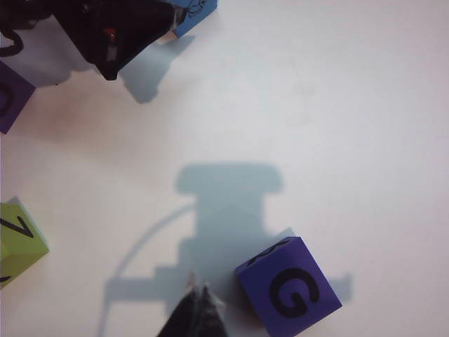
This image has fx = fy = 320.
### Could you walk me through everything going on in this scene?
Several colourful blocks, some with black letters on them, are spread over a pale, plain surface. A purple one marked G sits near the bottom, a lime green one is at the left edge, and another purple one and a blue one are partly in view towards the top left. Dark gripper parts show at the top left and bottom, and a bluish shadow falls across the middle.

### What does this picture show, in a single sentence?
It is a view from above of colourful lettered blocks scattered on a pale surface, with dark parts of a gripper at the edges.

### Which way must you shift to be aligned with the landmark lime block at pixel [17, 243]: left or right?
left

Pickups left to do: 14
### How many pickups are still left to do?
14 pickups

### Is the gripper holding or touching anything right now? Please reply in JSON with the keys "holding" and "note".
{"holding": null, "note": "nothing is clearly seen in the gripper's grasp"}

